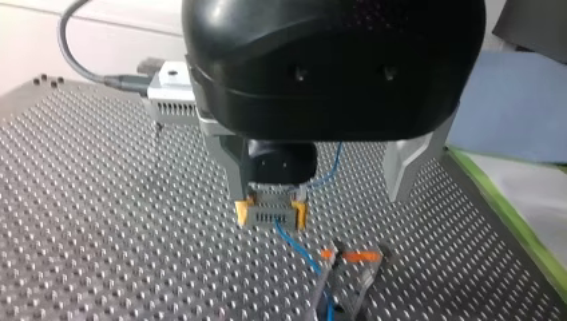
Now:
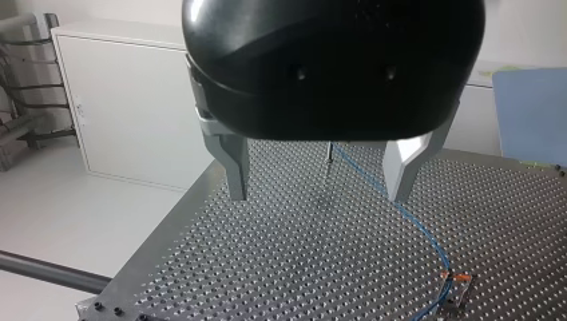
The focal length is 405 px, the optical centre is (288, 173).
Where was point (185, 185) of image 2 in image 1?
out of view
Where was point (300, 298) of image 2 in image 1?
out of view
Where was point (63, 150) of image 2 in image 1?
out of view
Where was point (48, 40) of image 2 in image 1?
out of view
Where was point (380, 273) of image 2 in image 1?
[222, 276]
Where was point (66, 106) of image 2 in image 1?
out of view
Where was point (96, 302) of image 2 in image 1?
out of view
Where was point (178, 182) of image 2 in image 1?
out of view
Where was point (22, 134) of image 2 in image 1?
out of view
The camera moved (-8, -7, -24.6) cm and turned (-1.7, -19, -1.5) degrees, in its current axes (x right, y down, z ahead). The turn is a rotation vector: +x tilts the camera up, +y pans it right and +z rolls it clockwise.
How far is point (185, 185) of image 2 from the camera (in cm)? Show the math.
In image 1: out of view, so can't triangulate
Depth by eye ≈ 193.3 cm
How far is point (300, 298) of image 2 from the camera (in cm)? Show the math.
In image 1: out of view, so can't triangulate
Depth by eye ≈ 59.6 cm
